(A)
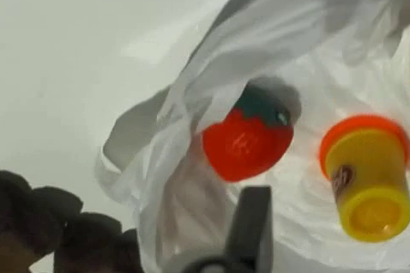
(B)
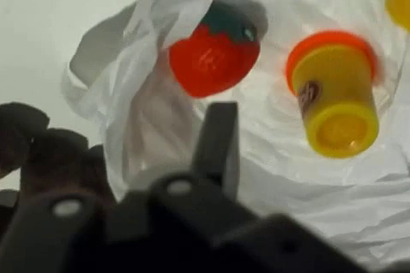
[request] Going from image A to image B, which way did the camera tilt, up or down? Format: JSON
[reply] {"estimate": "down"}
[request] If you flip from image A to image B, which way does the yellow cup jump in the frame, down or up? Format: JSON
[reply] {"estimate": "up"}
